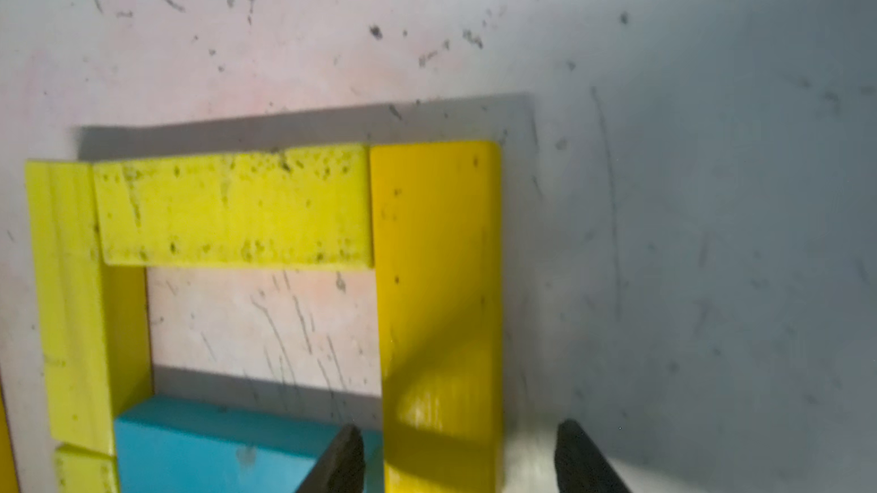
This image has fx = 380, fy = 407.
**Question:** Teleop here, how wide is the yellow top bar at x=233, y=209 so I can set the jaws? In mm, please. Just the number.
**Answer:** 29

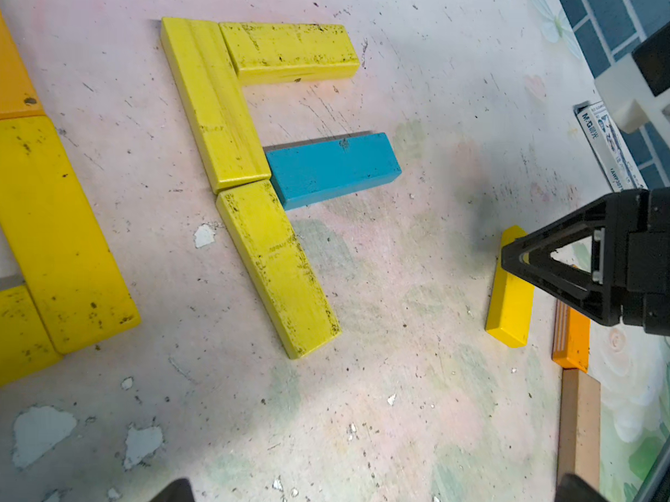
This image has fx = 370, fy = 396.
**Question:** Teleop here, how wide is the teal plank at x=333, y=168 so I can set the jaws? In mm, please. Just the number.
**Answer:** 35

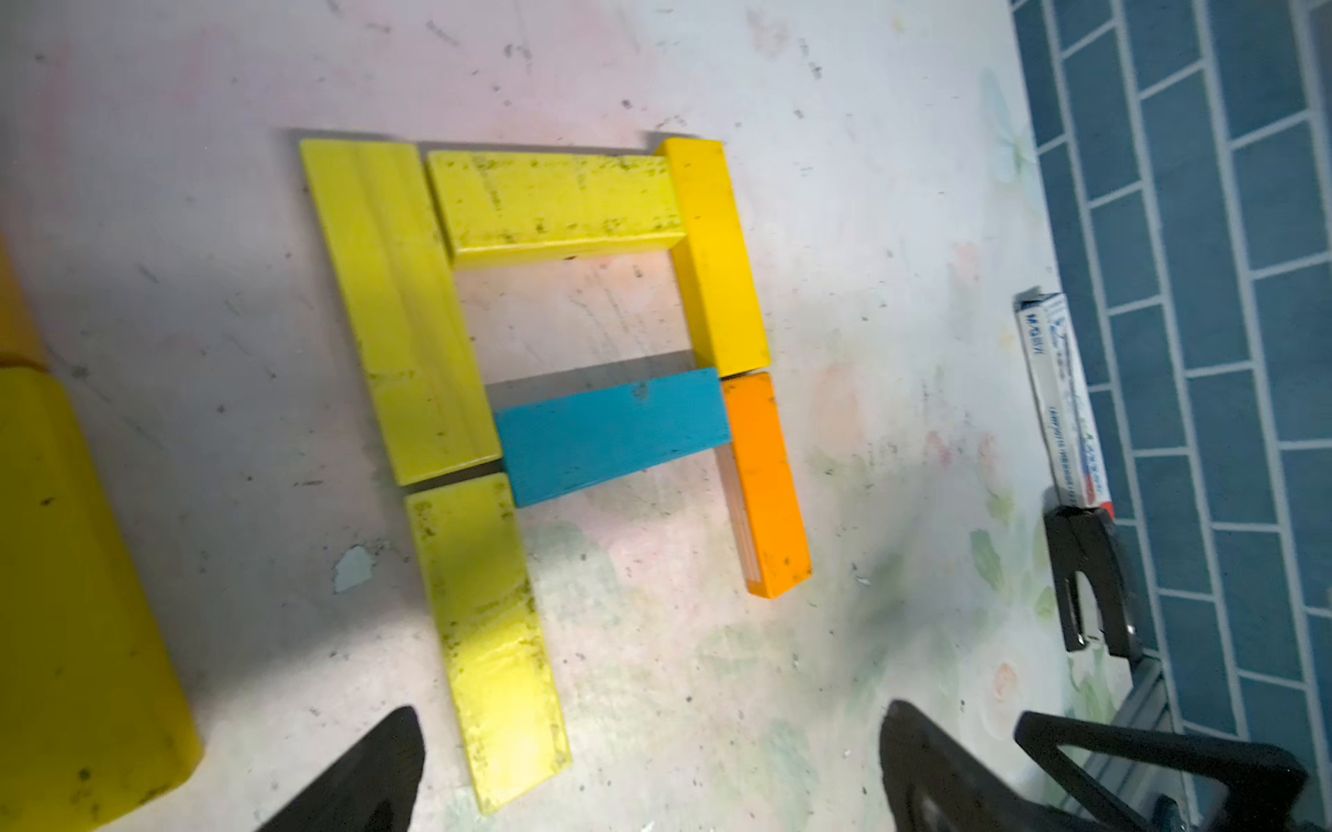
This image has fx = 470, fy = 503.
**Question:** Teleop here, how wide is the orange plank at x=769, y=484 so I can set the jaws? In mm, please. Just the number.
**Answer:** 31

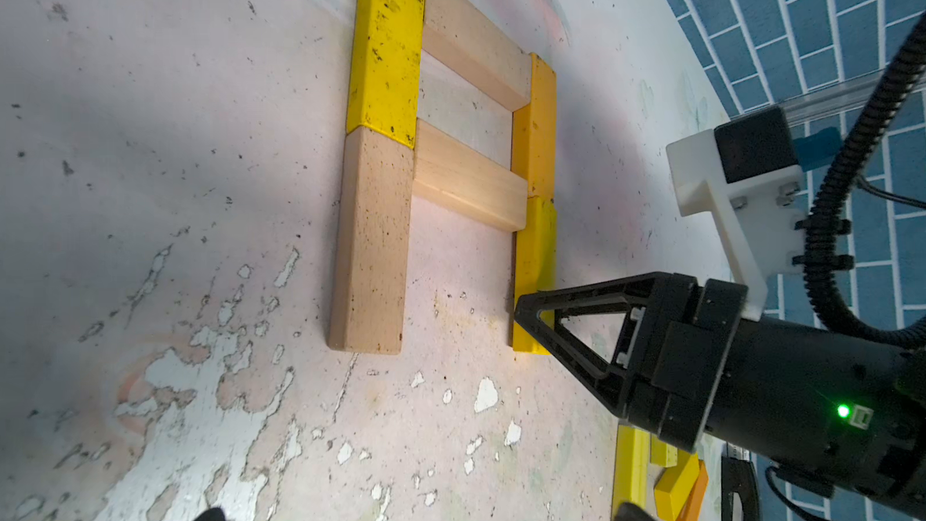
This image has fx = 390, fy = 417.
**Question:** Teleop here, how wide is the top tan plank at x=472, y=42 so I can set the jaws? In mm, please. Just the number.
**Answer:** 38

